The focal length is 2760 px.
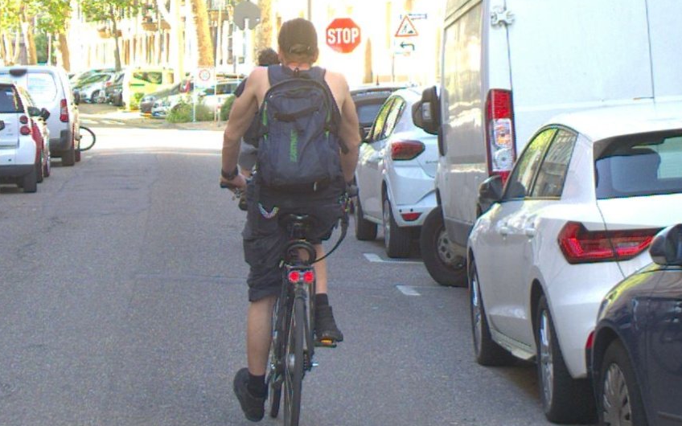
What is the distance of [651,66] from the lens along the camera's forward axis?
16.5 m

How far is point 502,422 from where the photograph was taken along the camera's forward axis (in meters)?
12.7

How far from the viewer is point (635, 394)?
34.3 feet

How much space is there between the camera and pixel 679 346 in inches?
392
